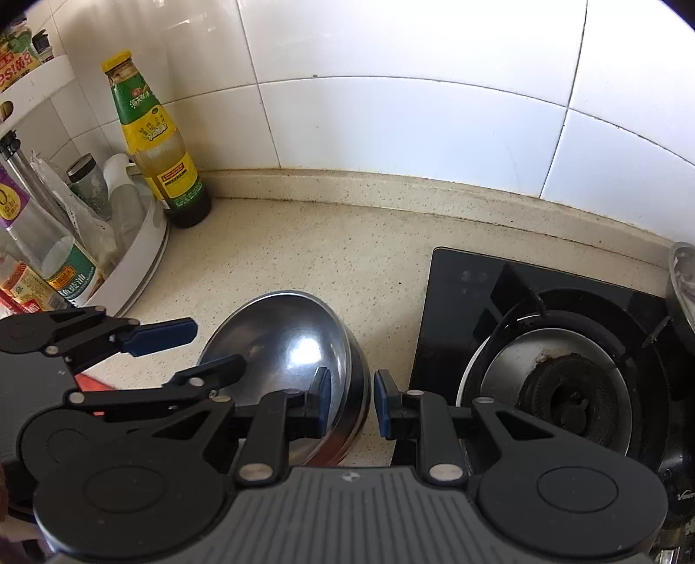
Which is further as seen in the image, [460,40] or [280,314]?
[460,40]

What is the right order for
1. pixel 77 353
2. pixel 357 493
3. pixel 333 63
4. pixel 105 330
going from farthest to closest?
pixel 333 63 > pixel 105 330 > pixel 77 353 > pixel 357 493

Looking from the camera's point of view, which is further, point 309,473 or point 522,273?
point 522,273

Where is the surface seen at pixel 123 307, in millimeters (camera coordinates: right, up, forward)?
(-289, -10, 338)

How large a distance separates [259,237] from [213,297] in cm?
9.7

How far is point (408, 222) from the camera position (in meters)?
0.376

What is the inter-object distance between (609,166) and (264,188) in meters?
0.435

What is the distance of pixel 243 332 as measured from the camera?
6.80 inches

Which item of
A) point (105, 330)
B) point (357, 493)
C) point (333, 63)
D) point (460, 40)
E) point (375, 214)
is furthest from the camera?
point (375, 214)

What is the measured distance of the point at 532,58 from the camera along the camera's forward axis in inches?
7.72

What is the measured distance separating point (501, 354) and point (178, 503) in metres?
0.276

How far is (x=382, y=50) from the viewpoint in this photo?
0.237m

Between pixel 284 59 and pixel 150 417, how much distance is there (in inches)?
13.22

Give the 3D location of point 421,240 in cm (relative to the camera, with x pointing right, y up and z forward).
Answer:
(7.9, 6.7, 35.8)

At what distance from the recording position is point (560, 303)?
0.249 meters

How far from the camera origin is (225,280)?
35.5cm

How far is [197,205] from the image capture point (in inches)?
15.72

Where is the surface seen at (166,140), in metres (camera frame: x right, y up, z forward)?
(-0.222, 0.191, 0.308)

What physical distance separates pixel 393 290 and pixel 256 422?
26.2cm

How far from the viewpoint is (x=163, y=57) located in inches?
10.36

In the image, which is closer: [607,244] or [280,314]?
[280,314]

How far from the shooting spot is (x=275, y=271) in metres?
0.354

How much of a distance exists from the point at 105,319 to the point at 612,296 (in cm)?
47.3
